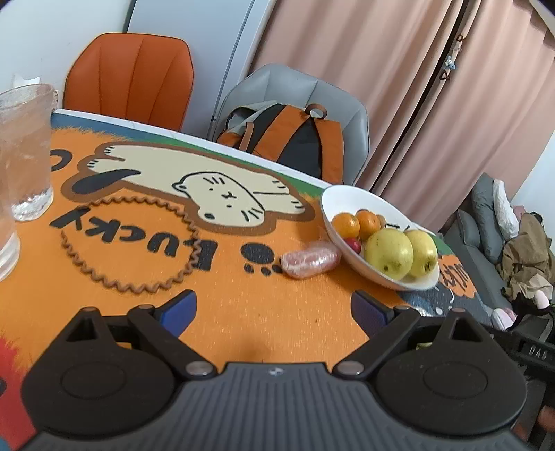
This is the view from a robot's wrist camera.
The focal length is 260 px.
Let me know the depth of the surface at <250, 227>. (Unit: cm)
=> about 30.1 cm
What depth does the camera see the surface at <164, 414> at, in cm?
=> about 4.1 cm
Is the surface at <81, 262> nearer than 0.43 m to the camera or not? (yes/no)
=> yes
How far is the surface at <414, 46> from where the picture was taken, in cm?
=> about 103.9 cm
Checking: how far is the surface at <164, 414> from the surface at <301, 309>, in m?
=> about 0.206 m
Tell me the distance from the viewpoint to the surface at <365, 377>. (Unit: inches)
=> about 2.2 in
